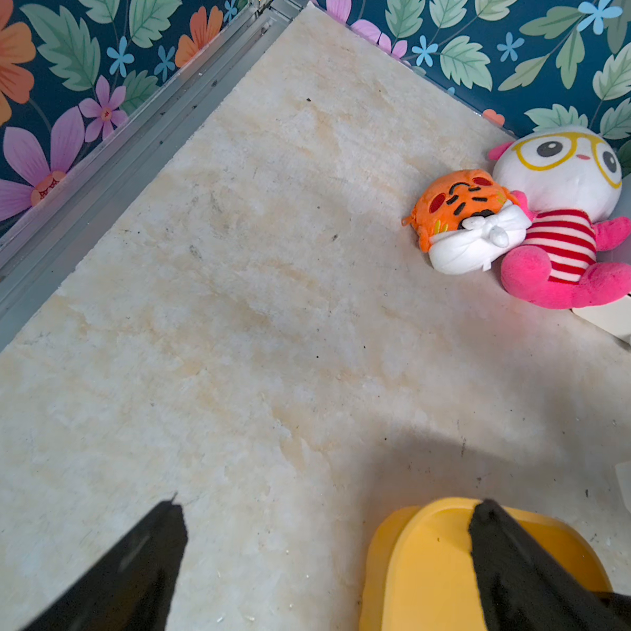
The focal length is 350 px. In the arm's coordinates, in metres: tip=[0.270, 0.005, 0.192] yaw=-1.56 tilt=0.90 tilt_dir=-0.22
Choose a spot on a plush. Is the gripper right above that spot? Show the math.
Plush: at (561, 165)
Spot straight below the gripper: (267, 492)
Error right in the image ≈ 0.261 m
Error up in the image ≈ 0.274 m
Image right, in the arm's axes = (cos(yaw), sin(yaw)) = (cos(-1.56), sin(-1.56)) = (0.011, -1.000)
Image up, in the arm's axes = (-sin(yaw), cos(yaw)) = (1.000, 0.011)
Move = error right × image right + error up × image up = 0.261 × (0.011, -1.000) + 0.274 × (1.000, 0.011) = (0.277, -0.258) m
Target = tip + move = (0.270, 0.005) + (0.277, -0.258) = (0.547, -0.253) m
Length of the move = √(0.277² + (-0.258)²) = 0.379 m
Lined up (within 0.02 m)? 0.379 ≥ 0.02, so no
